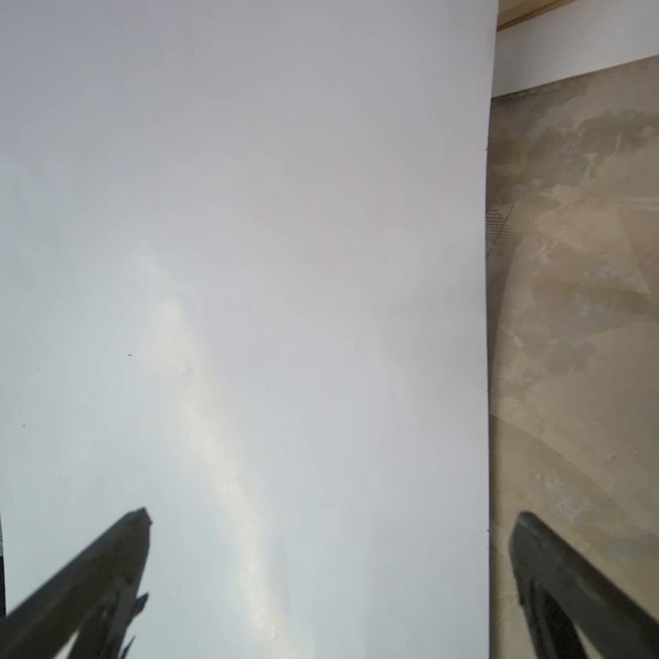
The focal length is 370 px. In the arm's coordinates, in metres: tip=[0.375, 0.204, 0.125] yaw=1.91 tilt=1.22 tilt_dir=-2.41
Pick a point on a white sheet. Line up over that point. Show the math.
White sheet: at (186, 188)
Spot straight below the gripper: (505, 554)
Gap right in the image ≈ -0.059 m
Gap up in the image ≈ 0.148 m
Image right, in the arm's axes = (cos(yaw), sin(yaw)) = (cos(1.91), sin(1.91)) = (-0.333, 0.943)
Image up, in the arm's axes = (-sin(yaw), cos(yaw)) = (-0.943, -0.333)
Move = gap right × image right + gap up × image up = -0.059 × (-0.333, 0.943) + 0.148 × (-0.943, -0.333) = (-0.120, -0.105) m
Target = tip + move = (0.375, 0.204) + (-0.120, -0.105) = (0.255, 0.099) m
Length of the move = √((-0.120)² + (-0.105)²) = 0.159 m
Lined up before moving (within 0.02 m)? 0.159 ≥ 0.02, so no
